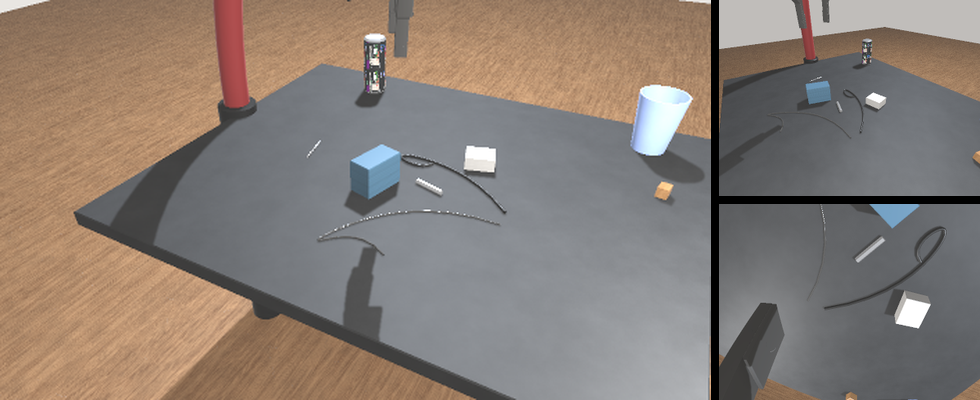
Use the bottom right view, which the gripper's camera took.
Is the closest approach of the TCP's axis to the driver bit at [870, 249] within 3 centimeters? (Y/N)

N

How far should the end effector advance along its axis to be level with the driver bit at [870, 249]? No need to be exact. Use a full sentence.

In the gripper's forward direction, the gap from the tips to the driver bit at [870, 249] measures 0.25 meters.

